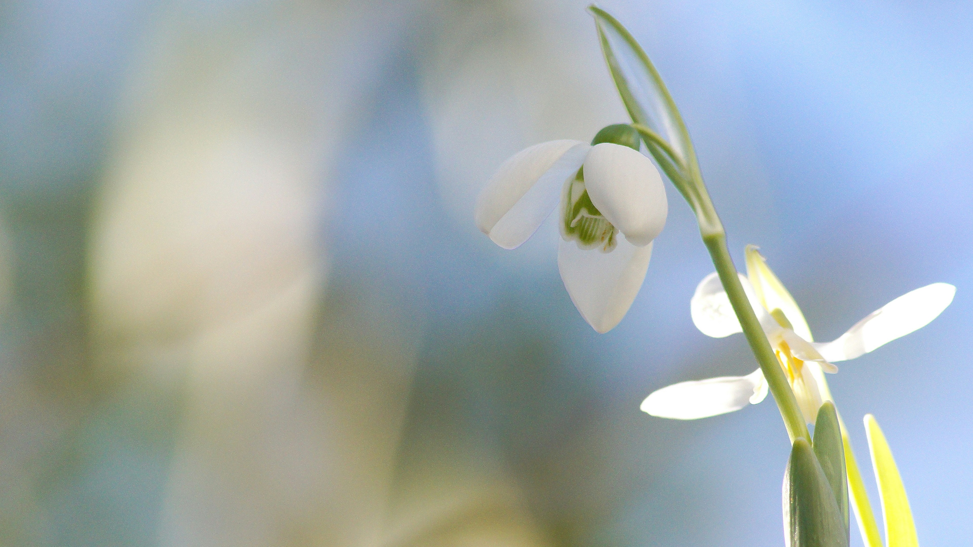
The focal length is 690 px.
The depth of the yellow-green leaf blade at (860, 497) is 10.0 centimetres.
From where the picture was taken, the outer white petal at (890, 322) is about 9.8 centimetres away.
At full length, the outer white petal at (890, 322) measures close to 2.1 centimetres.
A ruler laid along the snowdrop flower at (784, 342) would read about 5.1 centimetres.
